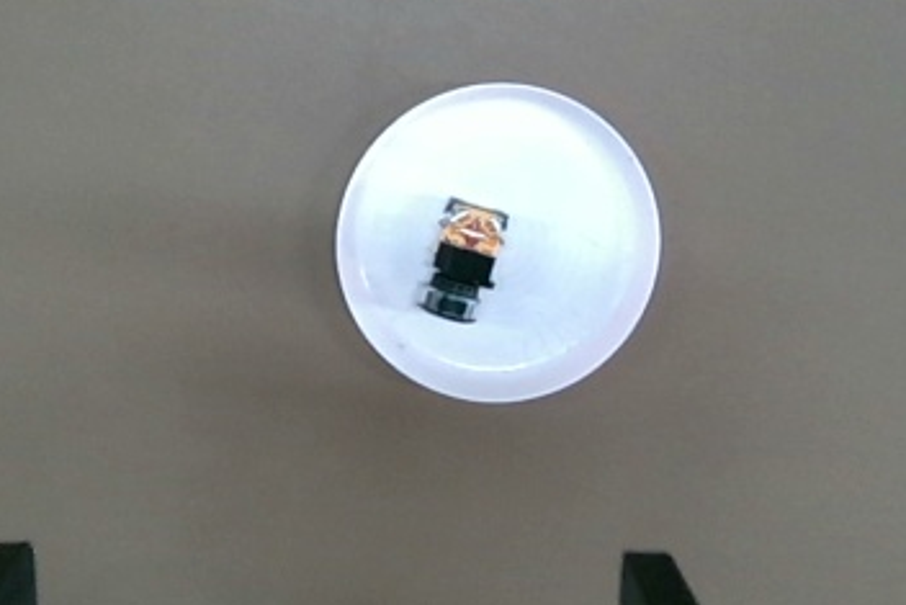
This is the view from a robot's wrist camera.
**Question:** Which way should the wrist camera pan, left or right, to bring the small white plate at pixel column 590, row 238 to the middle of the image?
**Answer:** right

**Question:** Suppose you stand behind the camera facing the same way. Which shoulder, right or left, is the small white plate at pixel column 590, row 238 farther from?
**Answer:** left

